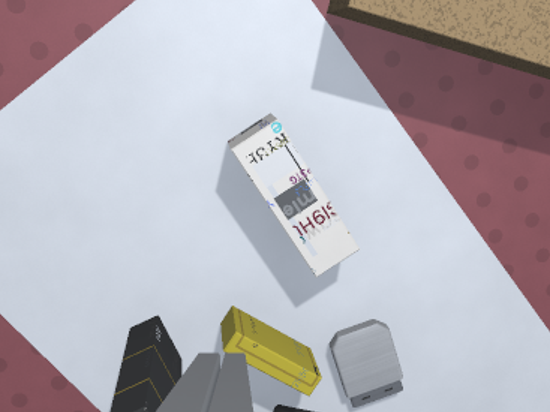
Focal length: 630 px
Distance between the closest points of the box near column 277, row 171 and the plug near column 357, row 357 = 4.9 cm
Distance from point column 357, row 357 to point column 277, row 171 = 12.8 cm
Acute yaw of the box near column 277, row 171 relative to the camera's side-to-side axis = 57°
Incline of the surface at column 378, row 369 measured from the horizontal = 0°
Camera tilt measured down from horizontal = 75°
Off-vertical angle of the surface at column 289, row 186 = 90°
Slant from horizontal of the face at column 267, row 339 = 90°
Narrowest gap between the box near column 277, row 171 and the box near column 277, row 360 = 4.5 cm
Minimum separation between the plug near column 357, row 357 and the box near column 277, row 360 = 1.1 cm
